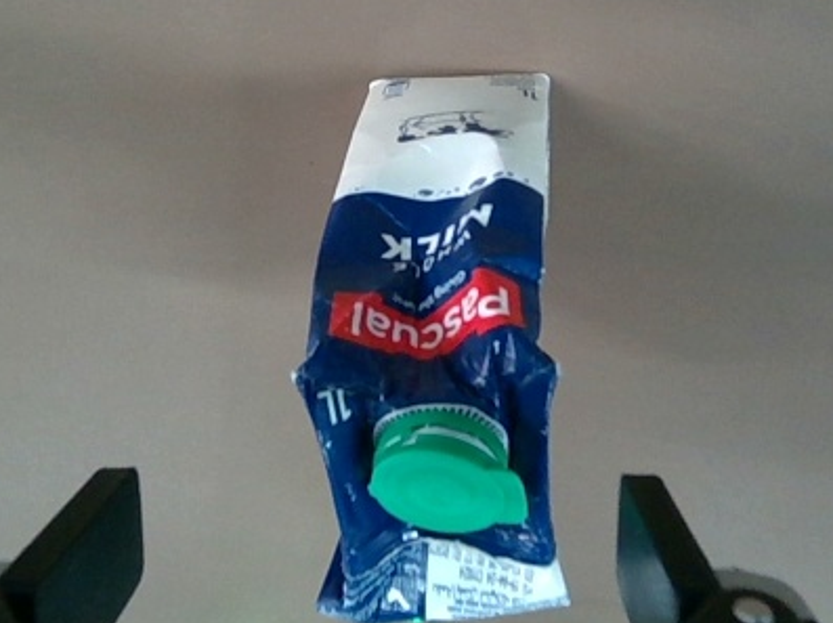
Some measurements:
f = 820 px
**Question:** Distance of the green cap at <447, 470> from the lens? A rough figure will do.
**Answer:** roughly 17 centimetres

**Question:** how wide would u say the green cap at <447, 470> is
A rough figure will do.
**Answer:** roughly 3 centimetres

